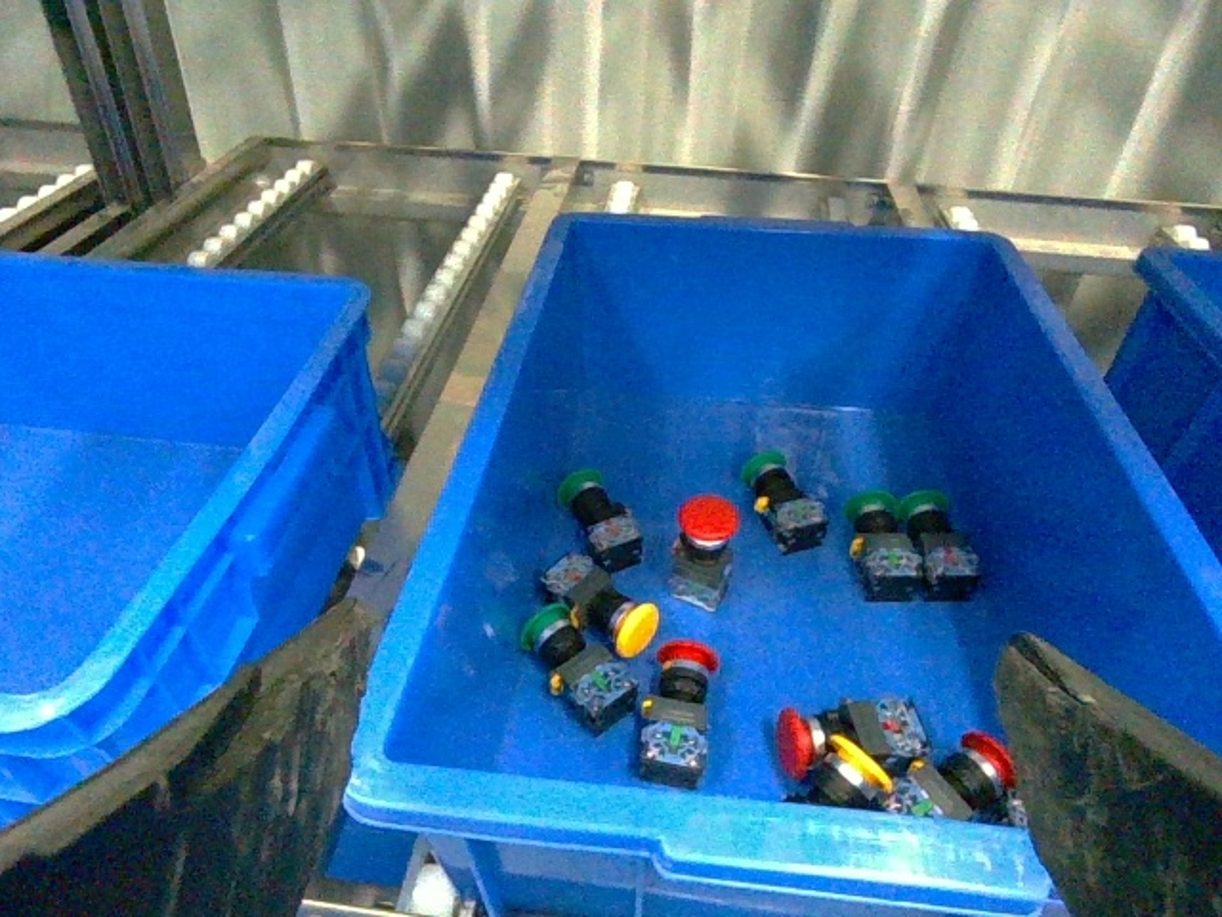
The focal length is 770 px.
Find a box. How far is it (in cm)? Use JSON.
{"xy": [117, 707], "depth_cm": 29.4}
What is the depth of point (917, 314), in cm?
64.3
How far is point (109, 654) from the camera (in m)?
0.293
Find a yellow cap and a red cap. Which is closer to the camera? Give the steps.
Yellow cap: at (636, 625), depth ≈ 47.0 cm
Red cap: at (707, 518), depth ≈ 52.0 cm
Compare the depths: 47.0 < 52.0
Closer: yellow cap
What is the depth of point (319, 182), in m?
1.010
